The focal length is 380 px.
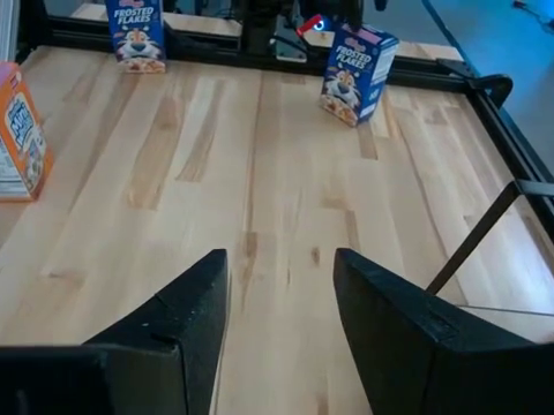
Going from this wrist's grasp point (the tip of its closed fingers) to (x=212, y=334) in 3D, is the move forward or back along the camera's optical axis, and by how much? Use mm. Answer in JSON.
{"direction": "back", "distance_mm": 27}

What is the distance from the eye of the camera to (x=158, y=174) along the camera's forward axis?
1.428 ft

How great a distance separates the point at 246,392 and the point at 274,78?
1.577 feet

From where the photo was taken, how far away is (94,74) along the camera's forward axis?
56.1 centimetres

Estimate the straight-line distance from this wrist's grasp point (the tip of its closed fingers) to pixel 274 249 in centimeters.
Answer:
27.8

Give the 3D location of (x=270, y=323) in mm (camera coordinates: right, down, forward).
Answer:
(-6, 102, 333)

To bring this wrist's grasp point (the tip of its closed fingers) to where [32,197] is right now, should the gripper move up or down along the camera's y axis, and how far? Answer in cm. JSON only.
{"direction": "up", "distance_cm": 2.9}

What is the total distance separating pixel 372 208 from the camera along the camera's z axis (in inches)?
17.61

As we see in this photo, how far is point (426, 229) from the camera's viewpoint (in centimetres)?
43.6

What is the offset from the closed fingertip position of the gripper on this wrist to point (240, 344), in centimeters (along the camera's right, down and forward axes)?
(-3.4, 9.7, 20.7)

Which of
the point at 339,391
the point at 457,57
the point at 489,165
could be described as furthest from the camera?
the point at 457,57

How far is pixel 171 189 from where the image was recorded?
42.2 cm

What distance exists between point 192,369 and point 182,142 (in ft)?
1.449

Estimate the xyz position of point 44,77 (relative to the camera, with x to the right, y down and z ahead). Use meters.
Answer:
(-0.348, -0.195, 0.540)

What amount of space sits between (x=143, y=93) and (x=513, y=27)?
404.8cm

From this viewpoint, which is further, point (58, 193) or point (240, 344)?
point (58, 193)

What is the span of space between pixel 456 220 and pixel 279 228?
211mm

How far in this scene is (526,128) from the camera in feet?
7.712

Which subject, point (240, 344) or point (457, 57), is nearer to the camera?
point (240, 344)

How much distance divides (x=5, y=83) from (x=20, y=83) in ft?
0.093

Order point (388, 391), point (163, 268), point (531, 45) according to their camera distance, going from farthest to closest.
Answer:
point (531, 45), point (163, 268), point (388, 391)

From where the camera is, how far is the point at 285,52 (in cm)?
63.8

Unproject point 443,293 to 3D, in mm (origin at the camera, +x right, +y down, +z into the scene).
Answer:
(163, 84, 381)

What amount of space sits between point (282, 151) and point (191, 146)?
0.386ft

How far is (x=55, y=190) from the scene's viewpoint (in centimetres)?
39.7

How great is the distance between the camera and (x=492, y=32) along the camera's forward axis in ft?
11.076

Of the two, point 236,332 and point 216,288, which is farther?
point 236,332
